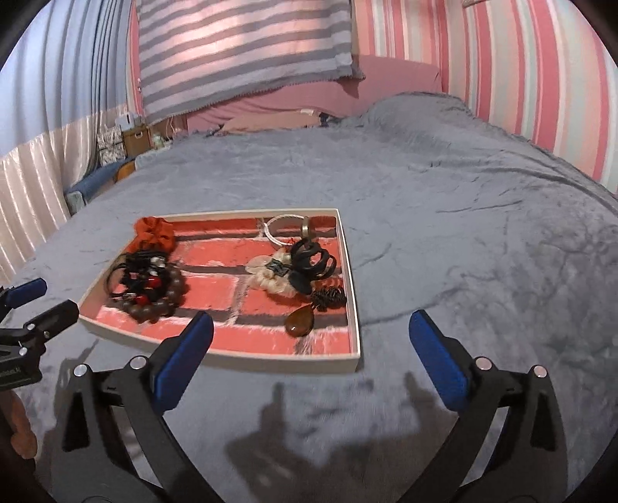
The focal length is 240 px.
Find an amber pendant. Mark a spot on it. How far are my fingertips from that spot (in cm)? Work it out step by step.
Where the fingertips would meet: pixel (310, 312), depth ≈ 12.9 cm
Amber pendant: pixel (299, 323), depth ≈ 21.9 cm
Forward = object depth − fingertip depth = 21.9 − 12.9 = 9.0 cm
Right of the fingertips ≈ -1.0 cm
Down from the fingertips ≈ 3.7 cm
Distance = √(forward² + right² + down²) = √(9.0² + (-1.0)² + 3.7²) = 9.8 cm
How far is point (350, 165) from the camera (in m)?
0.642
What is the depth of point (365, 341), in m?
0.206
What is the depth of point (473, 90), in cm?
99.5
